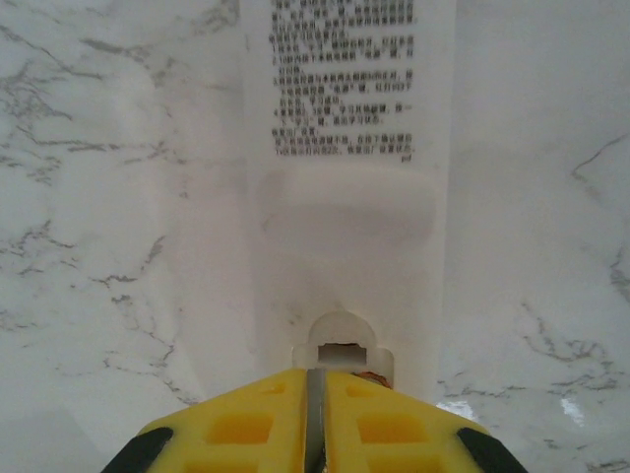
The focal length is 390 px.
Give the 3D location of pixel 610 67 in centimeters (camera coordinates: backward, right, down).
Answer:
(-9.2, 7.1, -4.1)

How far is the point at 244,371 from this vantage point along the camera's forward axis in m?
0.123

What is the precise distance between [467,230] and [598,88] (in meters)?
0.046

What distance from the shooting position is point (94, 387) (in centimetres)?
13.4

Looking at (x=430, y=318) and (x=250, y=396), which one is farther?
(x=430, y=318)

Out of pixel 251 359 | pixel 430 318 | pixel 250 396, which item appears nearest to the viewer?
pixel 250 396

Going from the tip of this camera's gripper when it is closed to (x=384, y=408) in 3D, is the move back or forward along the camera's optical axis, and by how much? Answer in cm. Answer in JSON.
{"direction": "back", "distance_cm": 2.3}

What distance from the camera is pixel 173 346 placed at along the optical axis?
12.6 centimetres

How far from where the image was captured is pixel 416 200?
8.7cm

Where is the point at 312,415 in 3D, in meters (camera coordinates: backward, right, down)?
(-0.096, -0.001, 0.044)

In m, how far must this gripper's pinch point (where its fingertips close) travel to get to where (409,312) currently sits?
0.029

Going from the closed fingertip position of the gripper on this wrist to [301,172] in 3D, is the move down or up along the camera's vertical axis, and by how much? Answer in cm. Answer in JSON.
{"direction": "up", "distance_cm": 5.1}

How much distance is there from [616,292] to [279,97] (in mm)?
101

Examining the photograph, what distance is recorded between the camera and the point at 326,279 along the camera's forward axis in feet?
0.306

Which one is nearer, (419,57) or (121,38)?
(419,57)

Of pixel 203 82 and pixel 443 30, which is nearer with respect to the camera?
pixel 443 30

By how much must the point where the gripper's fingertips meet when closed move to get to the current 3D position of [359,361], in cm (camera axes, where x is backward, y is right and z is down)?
(-0.2, 1.0, -0.6)

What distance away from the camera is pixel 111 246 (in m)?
0.122

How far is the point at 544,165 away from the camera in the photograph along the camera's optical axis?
9.9 cm

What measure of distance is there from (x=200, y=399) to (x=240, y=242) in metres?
0.056

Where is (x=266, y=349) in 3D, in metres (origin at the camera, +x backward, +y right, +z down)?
(-0.106, -0.013, 0.030)

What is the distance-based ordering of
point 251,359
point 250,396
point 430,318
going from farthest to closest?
point 251,359
point 430,318
point 250,396

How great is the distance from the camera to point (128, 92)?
0.111 metres

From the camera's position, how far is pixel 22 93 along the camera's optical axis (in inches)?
4.58

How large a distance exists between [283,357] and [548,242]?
3.02 inches

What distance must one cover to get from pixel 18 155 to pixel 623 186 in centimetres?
17.3

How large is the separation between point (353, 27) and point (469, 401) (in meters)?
0.105
